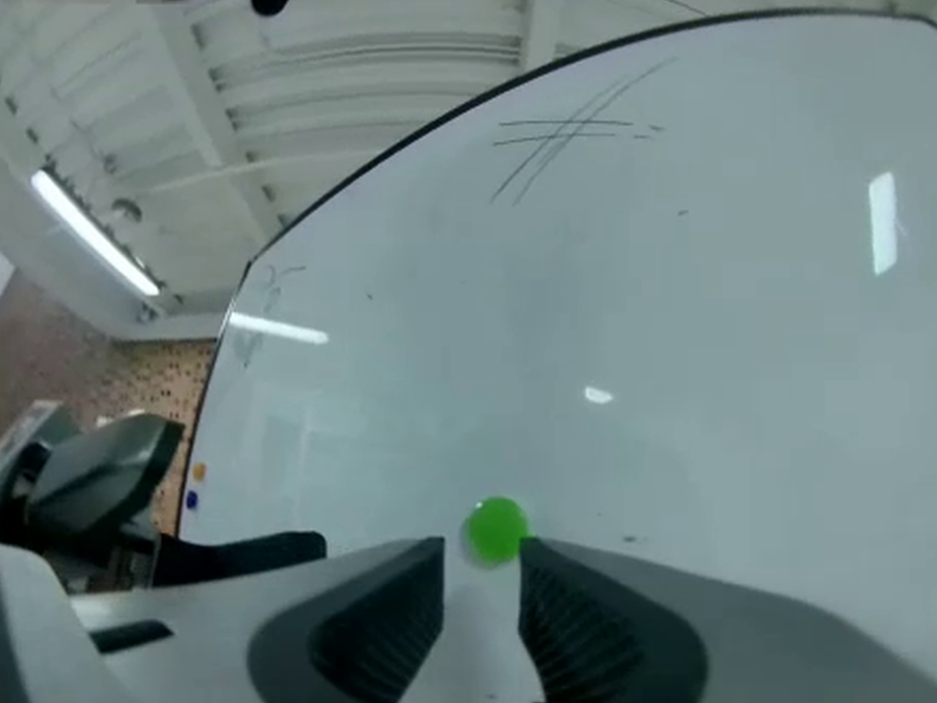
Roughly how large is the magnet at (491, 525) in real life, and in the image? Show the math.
Actual span ≈ 3.1 cm
Edge pixels: (479, 504), (512, 559)
Span in the image = √((512 - 479)² + (559 - 504)²) = 64 px
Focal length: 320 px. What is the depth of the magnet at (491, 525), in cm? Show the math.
Distance from the camera = focal length · actual span / span in the image = 320 · 3.1 / 64 = 15.5 cm
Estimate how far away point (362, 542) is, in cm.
18.4
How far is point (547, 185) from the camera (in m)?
0.21
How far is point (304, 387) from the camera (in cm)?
27.3
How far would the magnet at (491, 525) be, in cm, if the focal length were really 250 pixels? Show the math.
Distance from the camera = focal length · actual span / span in the image = 250 · 3.1 / 64 = 12.1 cm
